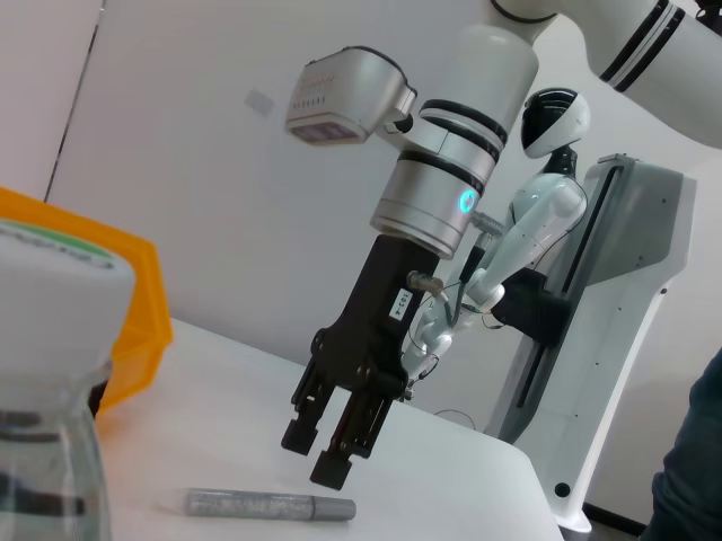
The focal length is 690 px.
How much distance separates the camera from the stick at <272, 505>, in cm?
The camera is 40.9 cm from the stick at <272, 505>.
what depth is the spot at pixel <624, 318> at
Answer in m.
The spot at pixel <624, 318> sits about 1.902 m away.
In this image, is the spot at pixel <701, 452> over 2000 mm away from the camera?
No
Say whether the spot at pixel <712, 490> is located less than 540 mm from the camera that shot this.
No
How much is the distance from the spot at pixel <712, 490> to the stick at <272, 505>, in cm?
It's about 108.7 cm.
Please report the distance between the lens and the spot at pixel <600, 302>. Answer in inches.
I'd say 75.7 in.
